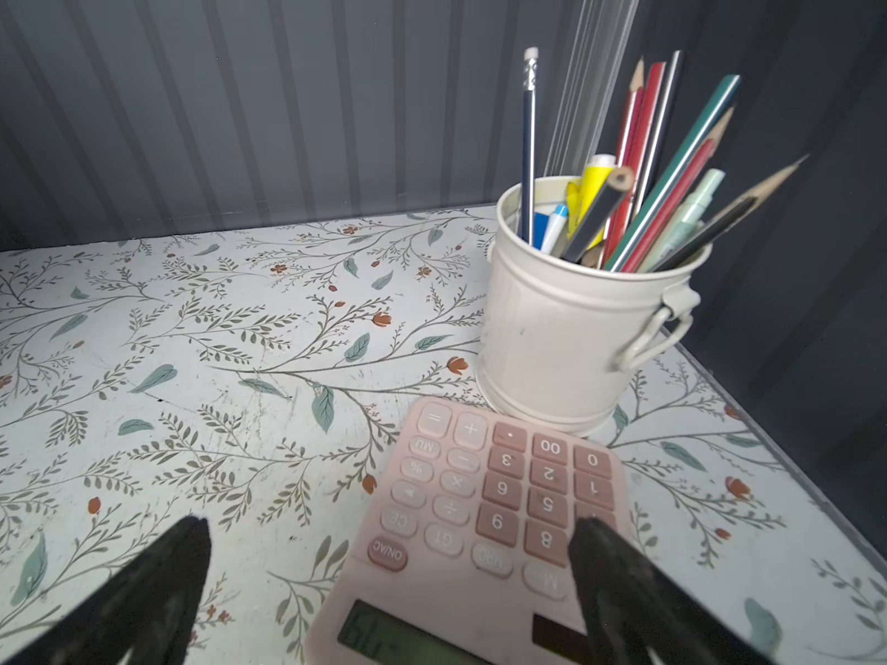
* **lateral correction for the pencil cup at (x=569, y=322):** Right: 3.3 in.
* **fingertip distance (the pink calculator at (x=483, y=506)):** 4.0 in.
